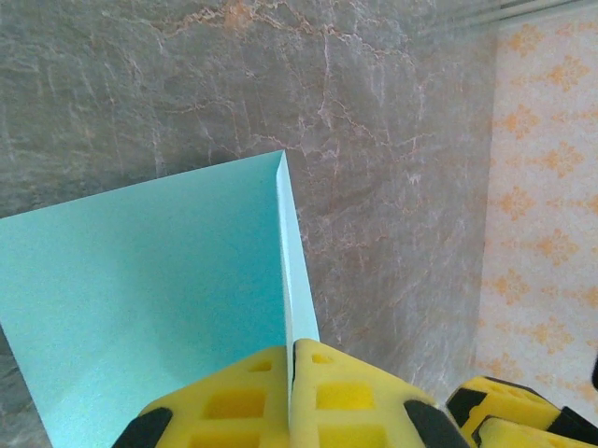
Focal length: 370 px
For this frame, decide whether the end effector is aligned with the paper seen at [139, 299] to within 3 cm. No
